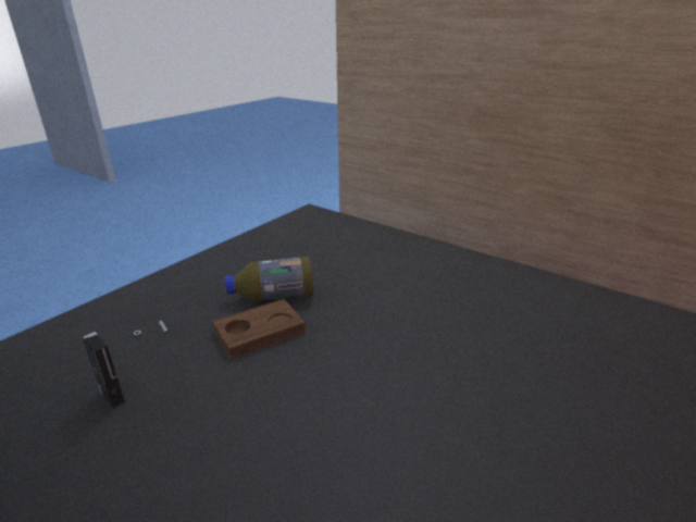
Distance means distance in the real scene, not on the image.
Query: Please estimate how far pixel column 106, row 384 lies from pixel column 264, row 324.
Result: about 22 cm
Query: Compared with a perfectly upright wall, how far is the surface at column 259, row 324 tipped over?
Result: about 90°
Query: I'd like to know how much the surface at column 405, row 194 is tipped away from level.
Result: about 90°
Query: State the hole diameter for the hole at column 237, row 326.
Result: about 4 cm
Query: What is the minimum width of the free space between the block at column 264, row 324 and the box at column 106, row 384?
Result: about 14 cm
